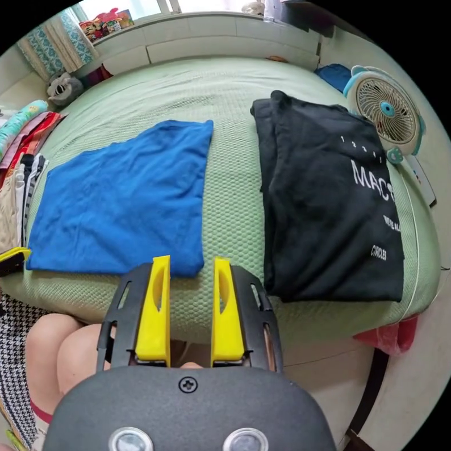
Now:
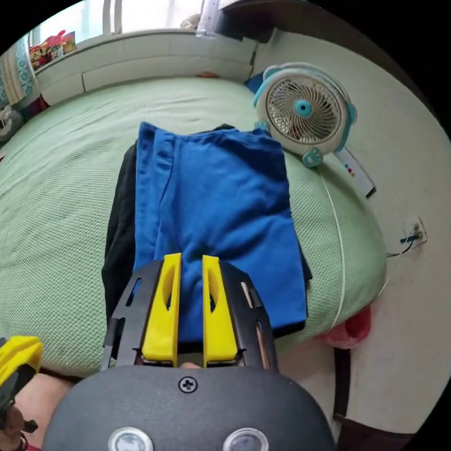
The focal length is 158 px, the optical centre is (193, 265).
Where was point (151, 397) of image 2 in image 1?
on the gripper
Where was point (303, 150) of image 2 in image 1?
[387, 146]
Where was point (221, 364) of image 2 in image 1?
on the gripper
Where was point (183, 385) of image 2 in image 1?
on the gripper
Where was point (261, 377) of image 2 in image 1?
on the gripper
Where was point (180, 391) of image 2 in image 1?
on the gripper
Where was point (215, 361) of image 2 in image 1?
on the gripper
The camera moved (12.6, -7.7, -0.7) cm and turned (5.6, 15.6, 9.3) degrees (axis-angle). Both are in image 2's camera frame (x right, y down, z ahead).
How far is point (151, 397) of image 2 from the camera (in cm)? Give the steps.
In image 1: it moves with the camera, so can't triangulate
Estimated depth ~ 4.1 cm
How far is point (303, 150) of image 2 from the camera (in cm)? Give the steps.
In image 1: (387, 146)
Lens distortion: too large to triangulate
Estimated depth ~ 33.3 cm
